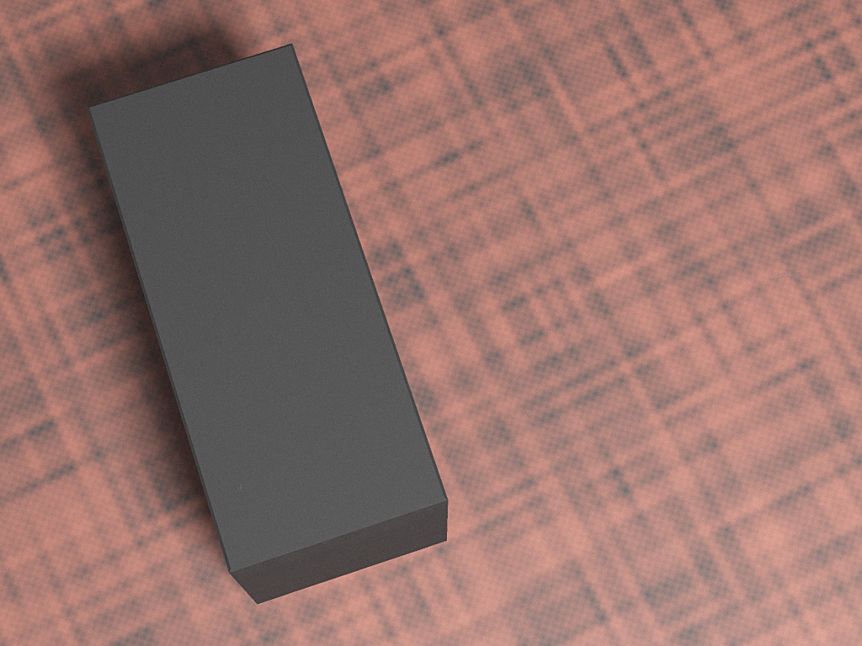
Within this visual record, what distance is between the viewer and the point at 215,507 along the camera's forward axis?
0.325 metres

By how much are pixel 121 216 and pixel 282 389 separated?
1.80 inches

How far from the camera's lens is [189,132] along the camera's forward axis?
1.129 feet

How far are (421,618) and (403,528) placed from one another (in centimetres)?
3.9

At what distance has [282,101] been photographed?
1.134 ft

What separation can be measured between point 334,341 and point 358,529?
1.39 inches

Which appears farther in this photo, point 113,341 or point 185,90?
point 113,341

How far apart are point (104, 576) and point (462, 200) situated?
111mm

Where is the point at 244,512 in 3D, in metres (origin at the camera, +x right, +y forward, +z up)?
(-0.034, 0.325, -0.034)

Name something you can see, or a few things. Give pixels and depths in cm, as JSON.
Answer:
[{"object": "block", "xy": [270, 325], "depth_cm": 33.4}]

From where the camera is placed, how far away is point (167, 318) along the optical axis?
33.4 cm

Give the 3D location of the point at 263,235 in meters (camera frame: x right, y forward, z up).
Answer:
(-0.031, 0.339, 0.017)

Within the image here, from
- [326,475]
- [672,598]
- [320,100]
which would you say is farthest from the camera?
[320,100]

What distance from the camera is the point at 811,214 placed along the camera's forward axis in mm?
395

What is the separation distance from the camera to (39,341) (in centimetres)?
38.8

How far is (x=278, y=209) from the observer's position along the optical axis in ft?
1.115

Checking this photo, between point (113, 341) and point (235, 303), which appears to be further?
point (113, 341)

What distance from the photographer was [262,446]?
0.328 metres
